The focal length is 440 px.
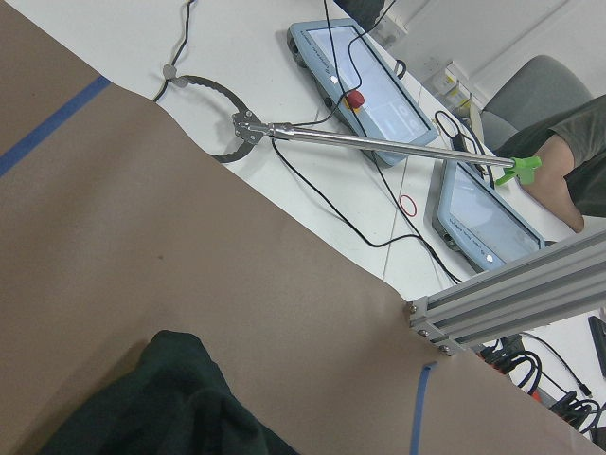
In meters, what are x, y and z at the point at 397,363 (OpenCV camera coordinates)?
(0.091, 0.130, 0.430)

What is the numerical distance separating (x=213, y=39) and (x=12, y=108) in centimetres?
39.7

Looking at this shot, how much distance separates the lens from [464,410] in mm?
457

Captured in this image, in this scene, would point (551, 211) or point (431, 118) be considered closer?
point (431, 118)

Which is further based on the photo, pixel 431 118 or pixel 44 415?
pixel 431 118

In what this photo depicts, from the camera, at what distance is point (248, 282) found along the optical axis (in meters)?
0.37

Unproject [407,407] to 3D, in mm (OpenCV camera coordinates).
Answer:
(98, 166, 413)

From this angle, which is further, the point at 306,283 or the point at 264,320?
the point at 306,283

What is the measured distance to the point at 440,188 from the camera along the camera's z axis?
0.83 m

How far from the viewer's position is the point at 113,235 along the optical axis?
31.9 centimetres

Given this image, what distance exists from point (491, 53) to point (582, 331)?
5.416 feet

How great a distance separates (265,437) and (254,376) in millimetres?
43

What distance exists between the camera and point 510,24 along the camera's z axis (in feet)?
6.65

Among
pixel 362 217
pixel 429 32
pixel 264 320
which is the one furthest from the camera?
pixel 429 32

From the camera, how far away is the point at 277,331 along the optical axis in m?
0.37

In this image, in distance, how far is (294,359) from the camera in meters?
0.36

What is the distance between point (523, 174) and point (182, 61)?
75.3 centimetres

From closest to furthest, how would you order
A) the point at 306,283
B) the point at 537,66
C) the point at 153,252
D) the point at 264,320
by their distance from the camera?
the point at 153,252 < the point at 264,320 < the point at 306,283 < the point at 537,66

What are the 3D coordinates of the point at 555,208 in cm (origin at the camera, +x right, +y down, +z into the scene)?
(64.3, -5.6, 112.4)

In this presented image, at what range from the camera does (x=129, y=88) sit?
0.52 m

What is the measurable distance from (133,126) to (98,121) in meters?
0.03

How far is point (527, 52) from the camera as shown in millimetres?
2102

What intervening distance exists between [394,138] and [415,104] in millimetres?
150
